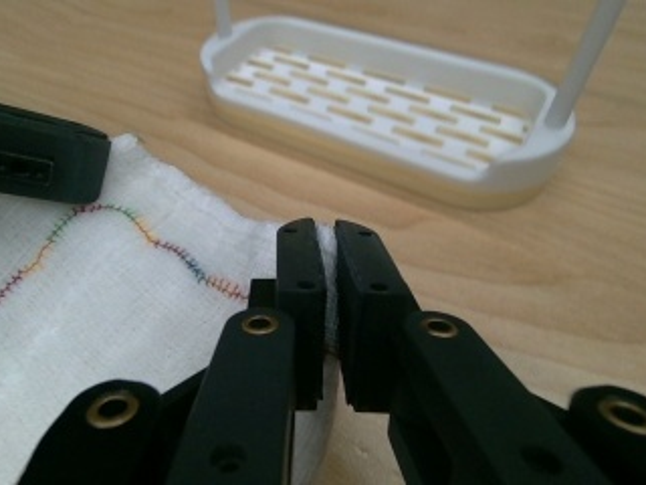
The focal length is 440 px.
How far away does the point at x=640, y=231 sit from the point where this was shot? approximately 16.7 cm
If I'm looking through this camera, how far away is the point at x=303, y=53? approximately 23.1 cm
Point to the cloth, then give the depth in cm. x=65, y=304, 11.9 cm
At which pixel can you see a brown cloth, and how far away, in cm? can't see any brown cloth
